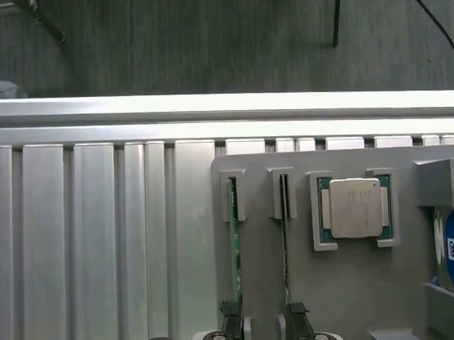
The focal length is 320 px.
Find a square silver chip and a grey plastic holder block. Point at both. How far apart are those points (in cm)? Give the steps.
Square silver chip: at (356, 208), depth ≈ 23.3 cm
Grey plastic holder block: at (445, 304), depth ≈ 22.5 cm
Offset across the image ≈ 9.1 cm
Depth offset = 23.3 - 22.5 = 0.8 cm
Distance = √(offset across the image² + depth offset²) = √(9.1² + 0.8²) = 9.1 cm
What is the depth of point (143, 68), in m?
1.097
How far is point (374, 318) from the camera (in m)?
0.246
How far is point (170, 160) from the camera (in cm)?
25.5
